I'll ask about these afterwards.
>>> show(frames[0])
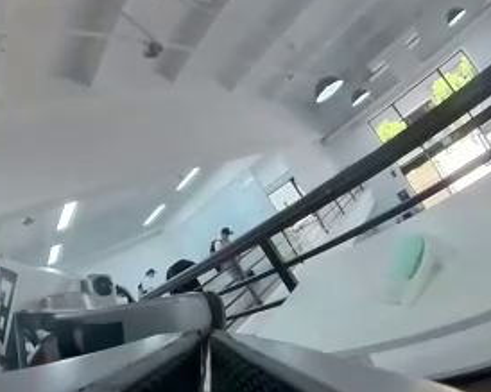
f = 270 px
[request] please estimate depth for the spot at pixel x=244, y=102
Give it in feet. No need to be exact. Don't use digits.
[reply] twenty feet
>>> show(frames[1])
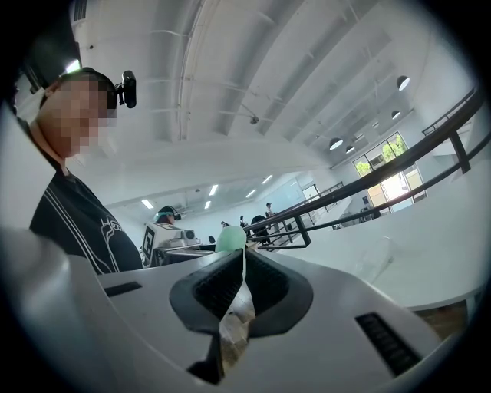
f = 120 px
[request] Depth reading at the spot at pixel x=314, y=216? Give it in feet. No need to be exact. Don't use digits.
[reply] sixteen feet
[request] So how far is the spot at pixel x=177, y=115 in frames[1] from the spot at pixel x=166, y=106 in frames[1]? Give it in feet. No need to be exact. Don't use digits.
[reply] one foot
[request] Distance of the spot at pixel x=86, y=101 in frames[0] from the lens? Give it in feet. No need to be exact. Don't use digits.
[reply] ten feet
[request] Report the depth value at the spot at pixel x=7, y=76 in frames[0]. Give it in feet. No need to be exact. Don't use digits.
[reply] seven feet
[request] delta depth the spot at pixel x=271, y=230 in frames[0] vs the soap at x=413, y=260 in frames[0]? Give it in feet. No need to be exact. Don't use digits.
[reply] three feet
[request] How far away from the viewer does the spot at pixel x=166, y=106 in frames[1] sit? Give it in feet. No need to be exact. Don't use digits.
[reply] six feet
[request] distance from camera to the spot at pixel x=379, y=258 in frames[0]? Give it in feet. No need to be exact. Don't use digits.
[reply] three feet
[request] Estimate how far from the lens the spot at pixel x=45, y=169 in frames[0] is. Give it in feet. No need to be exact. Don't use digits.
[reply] nine feet
